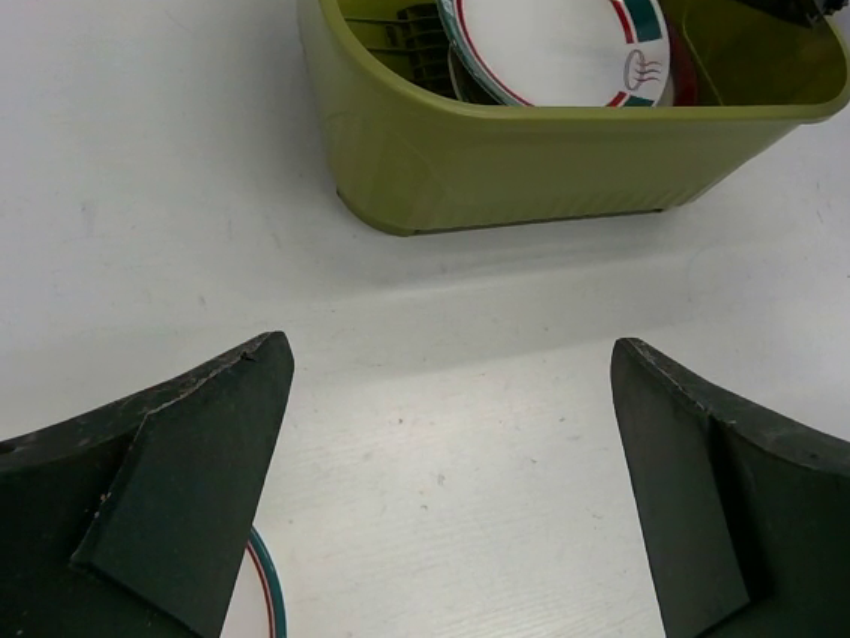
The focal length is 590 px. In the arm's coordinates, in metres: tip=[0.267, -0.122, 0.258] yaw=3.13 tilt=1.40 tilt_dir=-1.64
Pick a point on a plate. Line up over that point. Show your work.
Plate: at (551, 18)
Spot straight below the gripper: (330, 498)
Gap right in the image ≈ 0.116 m
Gap up in the image ≈ 0.350 m
Image right, in the arm's axes = (cos(yaw), sin(yaw)) = (cos(3.13), sin(3.13)) = (-1.000, 0.012)
Image up, in the arm's axes = (-sin(yaw), cos(yaw)) = (-0.012, -1.000)
Move = gap right × image right + gap up × image up = 0.116 × (-1.000, 0.012) + 0.350 × (-0.012, -1.000) = (-0.120, -0.349) m
New position = tip + move = (0.267, -0.122) + (-0.120, -0.349) = (0.147, -0.471) m
Distance to move = √((-0.120)² + (-0.349)²) = 0.369 m
Lined up before moving (within 0.02 m)? 0.369 ≥ 0.02, so no
